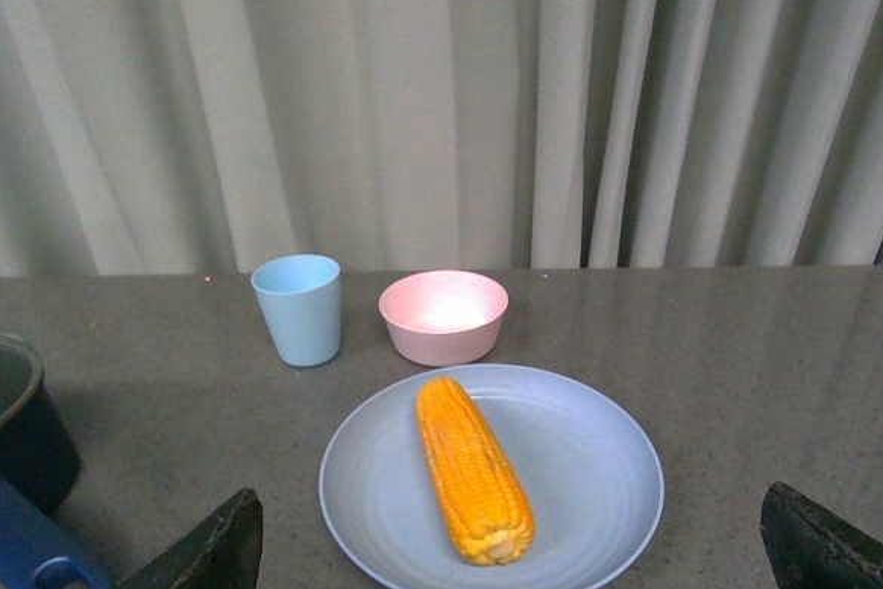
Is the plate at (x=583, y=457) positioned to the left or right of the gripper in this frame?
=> right
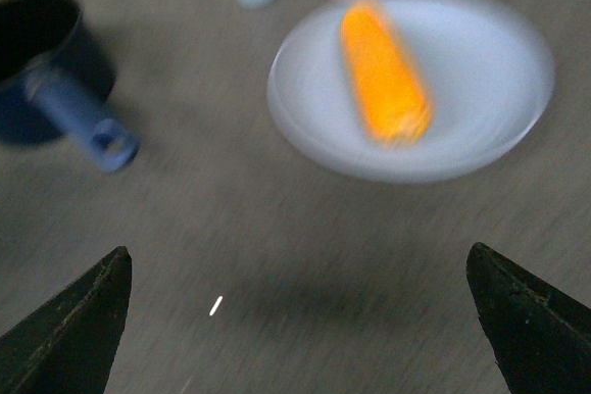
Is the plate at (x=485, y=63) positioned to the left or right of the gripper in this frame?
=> right
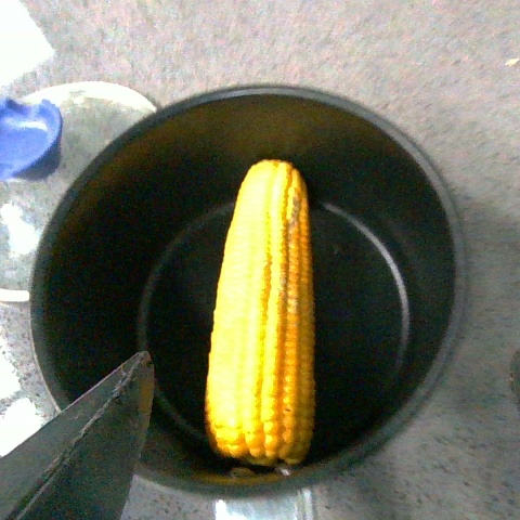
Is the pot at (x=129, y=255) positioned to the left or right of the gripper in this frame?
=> left
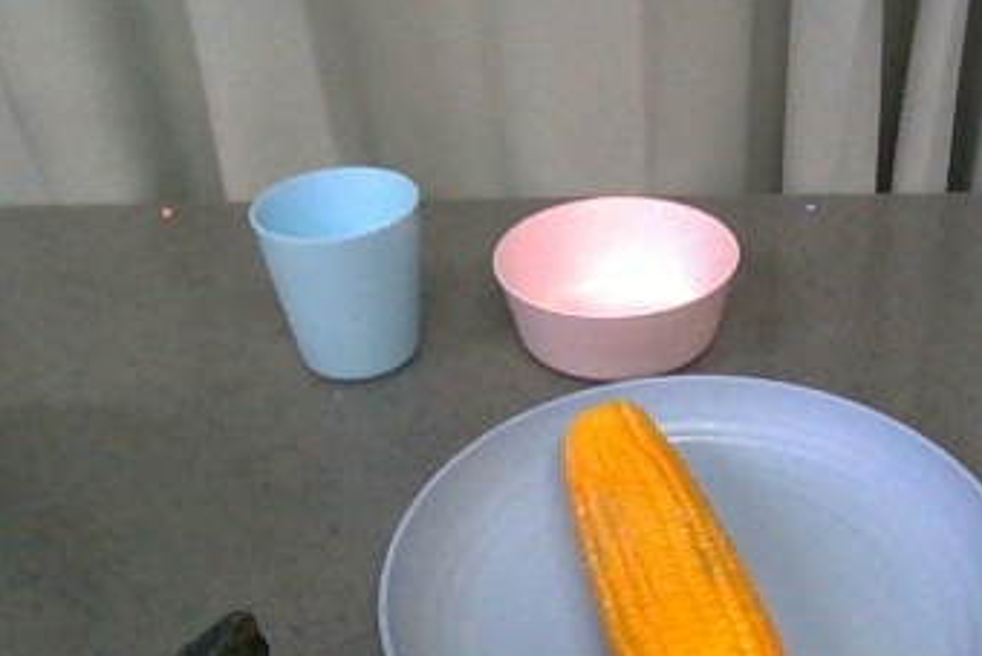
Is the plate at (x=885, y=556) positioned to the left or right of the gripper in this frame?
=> right
